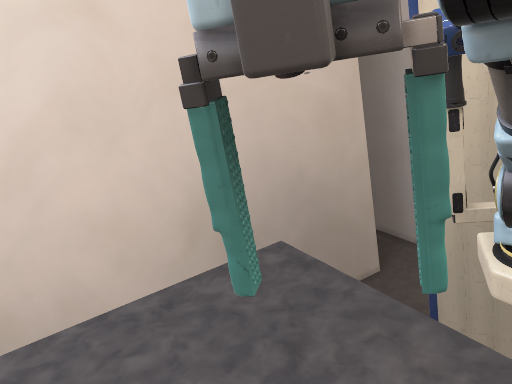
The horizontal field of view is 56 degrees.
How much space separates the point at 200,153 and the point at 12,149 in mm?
1574

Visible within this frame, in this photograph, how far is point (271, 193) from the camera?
6.979 feet

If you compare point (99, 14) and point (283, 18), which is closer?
point (283, 18)

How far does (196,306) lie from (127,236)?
3.409ft

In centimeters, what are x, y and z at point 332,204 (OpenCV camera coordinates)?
(36.4, 5.9, 231.1)

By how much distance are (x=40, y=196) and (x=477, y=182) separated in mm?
1370

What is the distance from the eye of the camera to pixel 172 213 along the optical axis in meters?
1.915

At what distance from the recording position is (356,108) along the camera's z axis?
2271 millimetres

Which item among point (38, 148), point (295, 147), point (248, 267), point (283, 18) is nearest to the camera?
point (283, 18)

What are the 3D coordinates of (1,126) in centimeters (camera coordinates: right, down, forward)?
(-81.8, -21.1, 156.4)

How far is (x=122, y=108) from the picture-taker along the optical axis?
5.713 feet

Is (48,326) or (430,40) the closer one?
(430,40)

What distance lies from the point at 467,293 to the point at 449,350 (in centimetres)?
78.7

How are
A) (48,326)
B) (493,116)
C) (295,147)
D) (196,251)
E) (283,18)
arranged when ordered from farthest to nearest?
(295,147) > (196,251) > (48,326) > (493,116) > (283,18)

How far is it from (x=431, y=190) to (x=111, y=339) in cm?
73.8

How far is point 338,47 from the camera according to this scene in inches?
7.23

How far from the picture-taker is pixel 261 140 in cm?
205.1

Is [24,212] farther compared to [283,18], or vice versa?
[24,212]

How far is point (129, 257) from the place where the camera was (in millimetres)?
1862

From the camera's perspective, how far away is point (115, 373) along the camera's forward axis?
0.731m

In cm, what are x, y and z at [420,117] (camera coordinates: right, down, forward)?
(6.6, -3.0, 19.4)

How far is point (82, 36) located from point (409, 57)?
155.9 centimetres

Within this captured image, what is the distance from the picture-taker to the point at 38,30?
156.3cm
